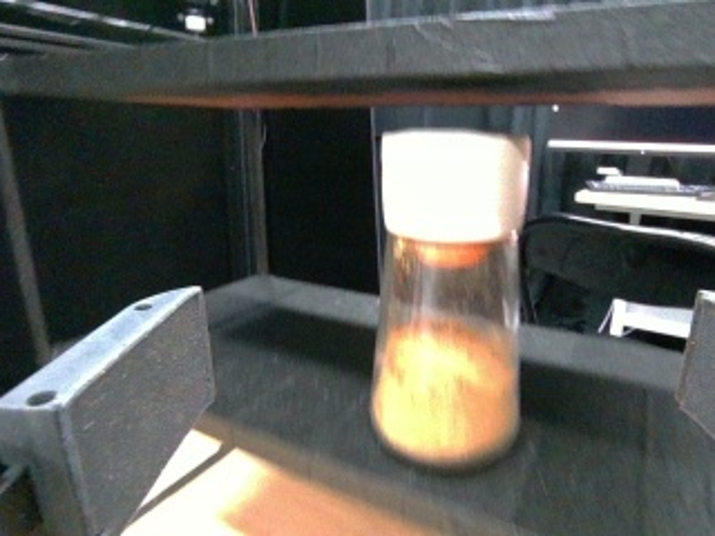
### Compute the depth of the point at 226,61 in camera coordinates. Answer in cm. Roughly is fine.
Approx. 25 cm

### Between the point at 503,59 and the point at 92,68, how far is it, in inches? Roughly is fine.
Approx. 10 in

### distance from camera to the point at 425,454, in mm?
Approx. 200 mm

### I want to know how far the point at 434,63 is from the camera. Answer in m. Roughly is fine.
Approx. 0.20 m

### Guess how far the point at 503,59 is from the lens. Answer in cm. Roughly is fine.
Approx. 18 cm

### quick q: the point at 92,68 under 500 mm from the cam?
Yes

